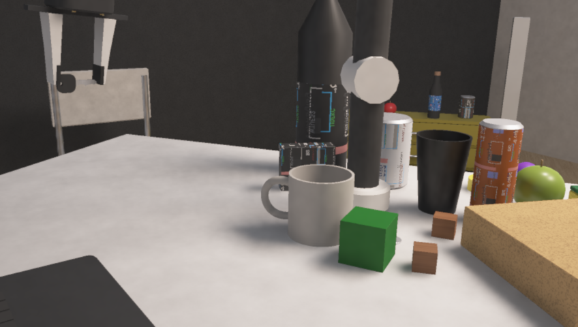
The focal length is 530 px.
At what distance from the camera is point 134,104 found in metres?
2.368

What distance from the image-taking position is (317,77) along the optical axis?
0.824 m

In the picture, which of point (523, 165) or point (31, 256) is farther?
point (523, 165)

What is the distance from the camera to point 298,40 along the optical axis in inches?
33.02

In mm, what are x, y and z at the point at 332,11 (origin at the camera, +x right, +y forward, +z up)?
(67, 813, 234)

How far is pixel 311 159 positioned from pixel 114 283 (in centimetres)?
37.6

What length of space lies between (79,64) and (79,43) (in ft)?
0.339

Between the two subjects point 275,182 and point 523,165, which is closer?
point 275,182

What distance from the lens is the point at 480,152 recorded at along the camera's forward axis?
0.673 m

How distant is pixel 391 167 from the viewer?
806 mm

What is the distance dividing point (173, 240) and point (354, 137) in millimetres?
269

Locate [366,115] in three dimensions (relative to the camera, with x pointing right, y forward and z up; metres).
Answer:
(0.101, 0.688, 0.063)

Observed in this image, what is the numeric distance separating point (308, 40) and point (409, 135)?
8.48 inches

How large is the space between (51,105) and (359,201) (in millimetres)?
1843

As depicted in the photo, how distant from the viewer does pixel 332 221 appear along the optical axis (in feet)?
1.998

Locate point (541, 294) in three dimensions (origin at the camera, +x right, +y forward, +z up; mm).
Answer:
(236, 492, -123)

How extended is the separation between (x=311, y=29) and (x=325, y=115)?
0.135m

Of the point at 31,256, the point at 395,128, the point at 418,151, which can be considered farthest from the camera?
the point at 395,128

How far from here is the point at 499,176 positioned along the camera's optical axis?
0.664m

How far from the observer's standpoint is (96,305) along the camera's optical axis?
46.4 cm

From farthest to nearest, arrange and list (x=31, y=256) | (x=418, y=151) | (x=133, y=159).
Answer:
(x=133, y=159) → (x=418, y=151) → (x=31, y=256)

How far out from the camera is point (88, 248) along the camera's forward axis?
0.602 metres
